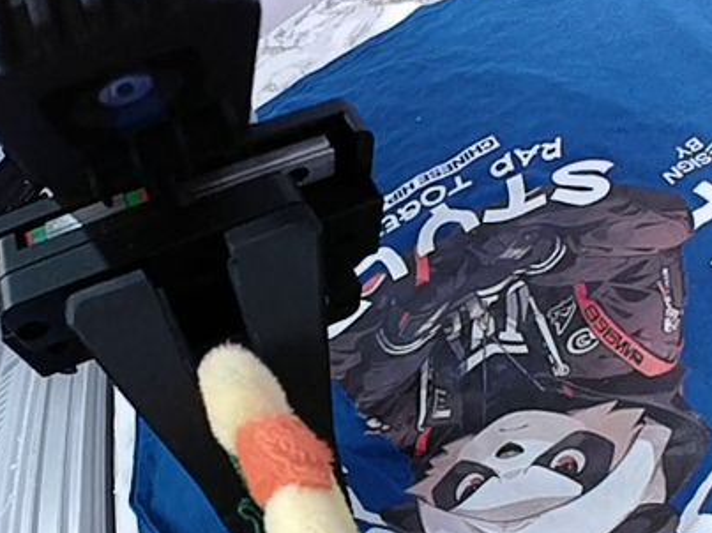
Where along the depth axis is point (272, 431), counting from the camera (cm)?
~8.6 centimeters
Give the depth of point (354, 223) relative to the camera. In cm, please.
~15.3 centimeters
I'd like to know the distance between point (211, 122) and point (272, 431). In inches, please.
~1.8 inches
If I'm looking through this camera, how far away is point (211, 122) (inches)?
~3.4 inches
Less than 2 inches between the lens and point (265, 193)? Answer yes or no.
No
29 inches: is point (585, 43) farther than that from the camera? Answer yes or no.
No
